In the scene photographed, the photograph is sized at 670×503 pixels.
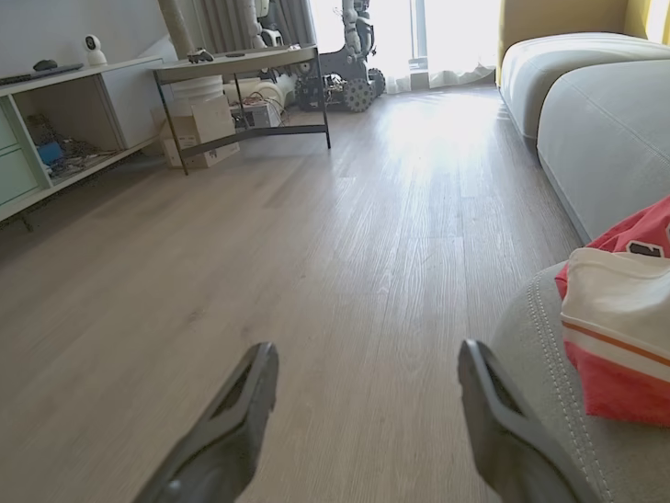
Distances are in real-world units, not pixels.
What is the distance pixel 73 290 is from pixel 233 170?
1.09 metres

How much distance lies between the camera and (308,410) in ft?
2.58

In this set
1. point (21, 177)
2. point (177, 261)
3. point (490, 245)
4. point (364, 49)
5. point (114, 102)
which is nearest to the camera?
point (490, 245)

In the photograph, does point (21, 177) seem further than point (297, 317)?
Yes

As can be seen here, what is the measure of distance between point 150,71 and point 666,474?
100.30 inches

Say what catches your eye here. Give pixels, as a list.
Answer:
- black-legged table (235,71)

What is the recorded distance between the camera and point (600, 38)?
1.85m

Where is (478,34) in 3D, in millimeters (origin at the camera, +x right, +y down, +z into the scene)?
(1092, -1646, 3510)

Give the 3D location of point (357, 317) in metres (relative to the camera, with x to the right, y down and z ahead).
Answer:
(0.052, 0.150, 1.016)

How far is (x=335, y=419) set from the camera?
759 mm

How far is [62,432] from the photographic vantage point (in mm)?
841

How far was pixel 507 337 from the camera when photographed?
432mm

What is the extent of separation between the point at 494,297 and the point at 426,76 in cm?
303.6

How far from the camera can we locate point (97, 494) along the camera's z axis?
2.304 feet

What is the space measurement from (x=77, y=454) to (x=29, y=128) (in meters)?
1.83

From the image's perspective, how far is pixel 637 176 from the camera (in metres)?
0.73

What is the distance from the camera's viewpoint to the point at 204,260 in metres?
1.41
